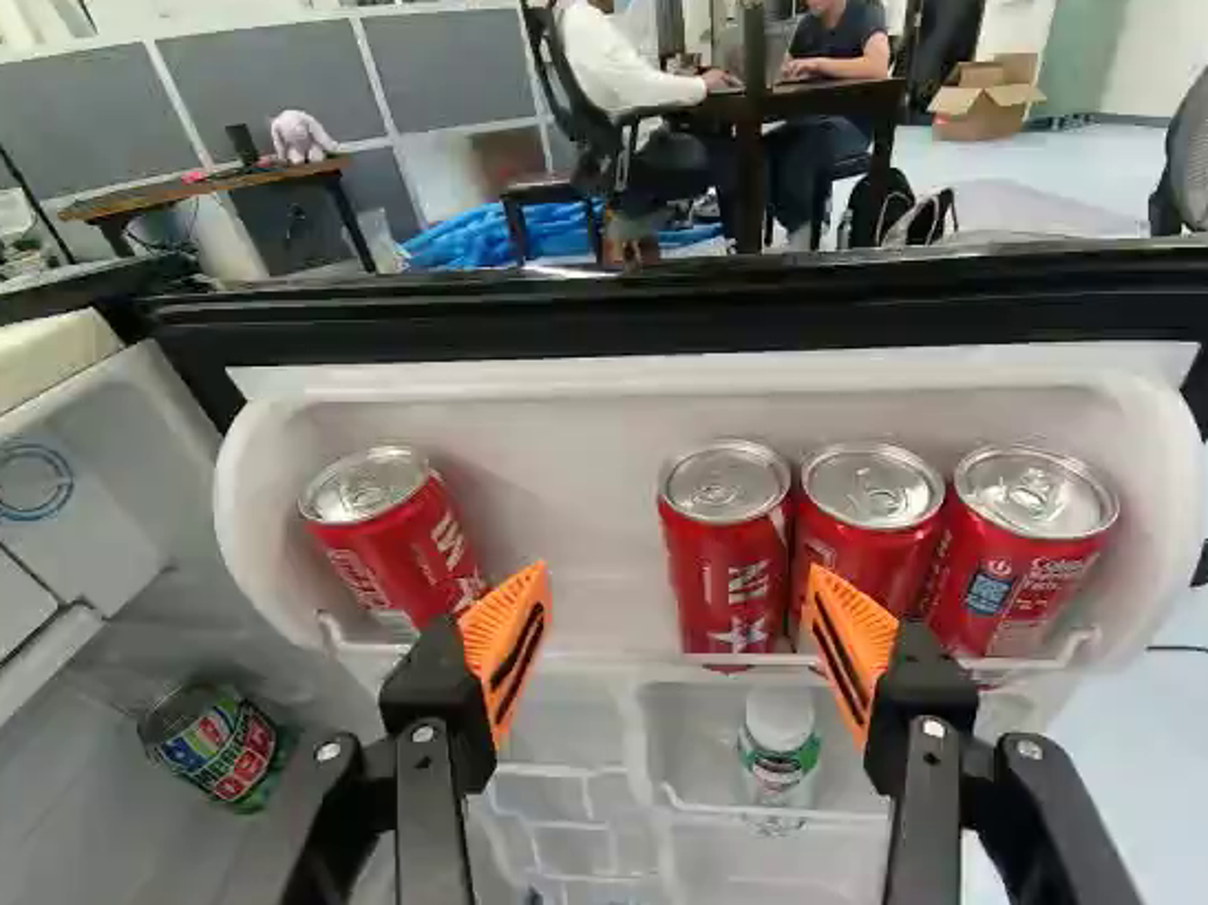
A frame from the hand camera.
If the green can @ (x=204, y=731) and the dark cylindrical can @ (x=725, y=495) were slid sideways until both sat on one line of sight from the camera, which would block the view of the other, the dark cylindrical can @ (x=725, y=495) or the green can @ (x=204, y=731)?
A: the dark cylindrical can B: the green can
A: the dark cylindrical can
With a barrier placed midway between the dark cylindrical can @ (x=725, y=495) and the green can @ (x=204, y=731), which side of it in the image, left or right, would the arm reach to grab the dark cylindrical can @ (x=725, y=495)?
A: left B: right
B: right
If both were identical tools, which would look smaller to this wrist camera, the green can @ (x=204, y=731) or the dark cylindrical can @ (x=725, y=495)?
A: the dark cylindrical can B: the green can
B: the green can
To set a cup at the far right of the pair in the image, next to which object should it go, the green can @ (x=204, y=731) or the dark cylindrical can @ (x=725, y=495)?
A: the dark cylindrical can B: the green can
A: the dark cylindrical can
